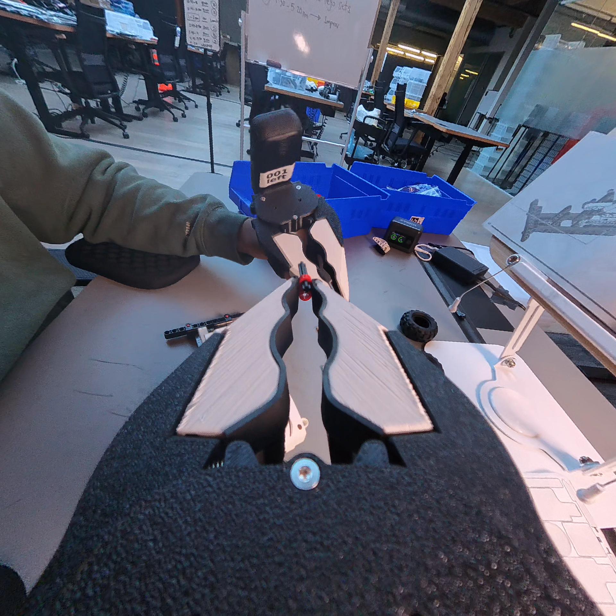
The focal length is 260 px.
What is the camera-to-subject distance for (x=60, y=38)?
2.223m

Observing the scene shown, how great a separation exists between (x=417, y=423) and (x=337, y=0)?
2.716m

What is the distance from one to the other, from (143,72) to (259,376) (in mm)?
5237

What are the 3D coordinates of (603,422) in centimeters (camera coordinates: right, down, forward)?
(39.9, 15.4, 34.9)

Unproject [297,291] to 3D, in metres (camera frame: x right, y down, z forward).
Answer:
(-0.005, -0.009, 0.134)

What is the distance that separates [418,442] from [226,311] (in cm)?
34.1

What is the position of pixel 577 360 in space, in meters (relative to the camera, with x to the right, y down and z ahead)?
(1.578, 0.308, 1.516)

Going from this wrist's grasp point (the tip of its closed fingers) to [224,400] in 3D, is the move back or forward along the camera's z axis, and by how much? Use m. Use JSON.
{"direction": "back", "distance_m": 0.082}

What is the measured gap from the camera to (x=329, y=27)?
6.037 ft

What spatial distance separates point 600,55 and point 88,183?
5.998 metres

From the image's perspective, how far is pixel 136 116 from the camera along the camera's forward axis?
3509 millimetres

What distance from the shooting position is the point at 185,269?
404 millimetres

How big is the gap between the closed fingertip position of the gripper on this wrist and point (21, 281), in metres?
0.346

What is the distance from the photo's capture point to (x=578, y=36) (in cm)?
372.9

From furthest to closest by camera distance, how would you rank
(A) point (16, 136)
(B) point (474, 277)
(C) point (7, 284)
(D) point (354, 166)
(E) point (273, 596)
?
1. (D) point (354, 166)
2. (B) point (474, 277)
3. (A) point (16, 136)
4. (C) point (7, 284)
5. (E) point (273, 596)

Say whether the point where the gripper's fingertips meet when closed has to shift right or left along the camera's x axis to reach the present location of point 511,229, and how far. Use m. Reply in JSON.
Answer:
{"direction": "right", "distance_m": 0.240}

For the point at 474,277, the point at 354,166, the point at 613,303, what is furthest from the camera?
the point at 354,166

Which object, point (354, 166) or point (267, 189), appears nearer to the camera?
point (267, 189)

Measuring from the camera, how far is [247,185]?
23.64 inches

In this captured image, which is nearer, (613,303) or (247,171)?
(613,303)

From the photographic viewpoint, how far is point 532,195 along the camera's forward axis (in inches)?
11.92

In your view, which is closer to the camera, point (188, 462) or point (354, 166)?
point (188, 462)

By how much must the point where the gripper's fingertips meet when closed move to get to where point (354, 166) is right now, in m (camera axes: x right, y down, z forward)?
(0.132, -0.394, 0.590)

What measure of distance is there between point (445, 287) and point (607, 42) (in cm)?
594.9

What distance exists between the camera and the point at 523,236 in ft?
0.950

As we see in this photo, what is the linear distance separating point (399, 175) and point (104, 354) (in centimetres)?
84.6

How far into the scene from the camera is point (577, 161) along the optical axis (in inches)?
10.95
